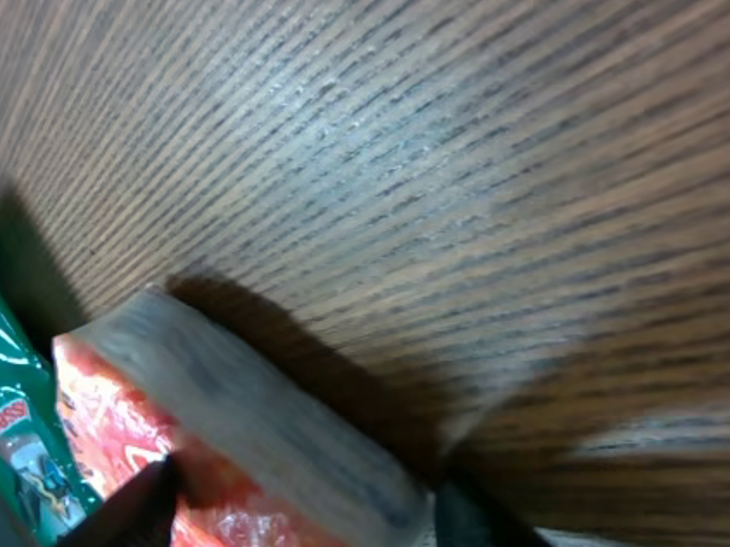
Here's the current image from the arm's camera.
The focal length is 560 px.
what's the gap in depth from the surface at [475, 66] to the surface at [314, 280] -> 2.8 cm
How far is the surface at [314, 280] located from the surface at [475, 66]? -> 4.3 cm
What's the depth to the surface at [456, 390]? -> 8.7 cm
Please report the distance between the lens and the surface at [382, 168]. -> 7.8 cm
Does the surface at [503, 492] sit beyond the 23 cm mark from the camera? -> nope
